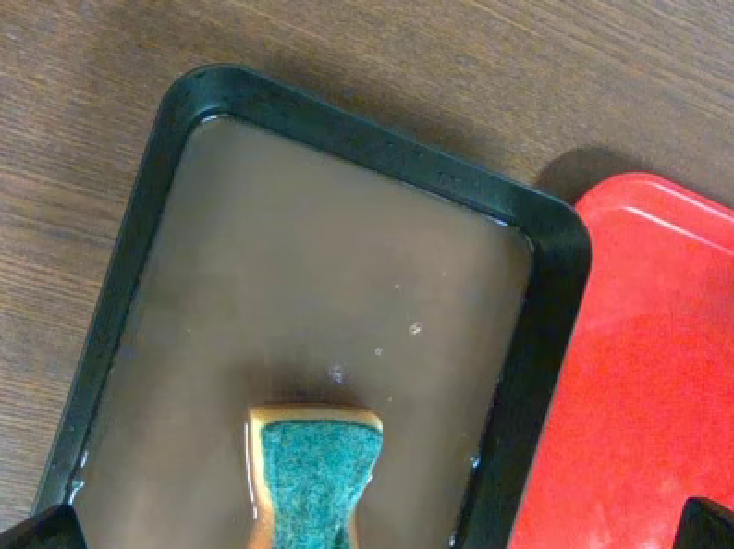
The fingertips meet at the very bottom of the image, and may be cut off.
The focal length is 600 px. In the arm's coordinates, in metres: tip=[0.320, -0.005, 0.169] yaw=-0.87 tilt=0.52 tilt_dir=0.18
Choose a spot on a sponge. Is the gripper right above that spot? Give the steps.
Sponge: pixel (315, 442)
Spot straight below the gripper: (271, 394)
Gap right in the picture ≈ 0.015 m
Gap up in the picture ≈ -0.016 m
Picture right, in the arm's axes = (cos(yaw), sin(yaw)) = (cos(-0.87), sin(-0.87)) = (0.645, -0.764)
Picture up, in the arm's axes = (-sin(yaw), cos(yaw)) = (0.764, 0.645)
Move = gap right × picture right + gap up × picture up = 0.015 × (0.645, -0.764) + (-0.016) × (0.764, 0.645) = (-0.003, -0.022) m
Target = tip + move = (0.320, -0.005) + (-0.003, -0.022) = (0.317, -0.027) m
Distance to move = √((-0.003)² + (-0.022)²) = 0.022 m
Lined up (within 0.02 m)? 0.022 ≥ 0.02, so no
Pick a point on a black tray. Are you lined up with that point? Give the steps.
Black tray: pixel (232, 91)
Spot straight below the gripper: (271, 394)
Gap right in the picture ≈ -0.019 m
Gap up in the picture ≈ 0.122 m
Picture right, in the arm's axes = (cos(yaw), sin(yaw)) = (cos(-0.87), sin(-0.87)) = (0.645, -0.764)
Picture up, in the arm's axes = (-sin(yaw), cos(yaw)) = (0.764, 0.645)
Move = gap right × picture right + gap up × picture up = -0.019 × (0.645, -0.764) + 0.122 × (0.764, 0.645) = (0.081, 0.093) m
Target = tip + move = (0.320, -0.005) + (0.081, 0.093) = (0.401, 0.088) m
Distance to move = √(0.081² + 0.093²) = 0.123 m
Lined up (within 0.02 m)? 0.123 ≥ 0.02, so no
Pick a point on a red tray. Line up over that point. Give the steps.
Red tray: pixel (721, 311)
Spot straight below the gripper: (271, 394)
Gap right in the picture ≈ 0.249 m
Gap up in the picture ≈ 0.040 m
Picture right, in the arm's axes = (cos(yaw), sin(yaw)) = (cos(-0.87), sin(-0.87)) = (0.645, -0.764)
Picture up, in the arm's axes = (-sin(yaw), cos(yaw)) = (0.764, 0.645)
Move = gap right × picture right + gap up × picture up = 0.249 × (0.645, -0.764) + 0.040 × (0.764, 0.645) = (0.191, -0.164) m
Target = tip + move = (0.320, -0.005) + (0.191, -0.164) = (0.511, -0.169) m
Distance to move = √(0.191² + (-0.164)²) = 0.252 m
Already lined up (within 0.02 m)? 0.252 ≥ 0.02, so no
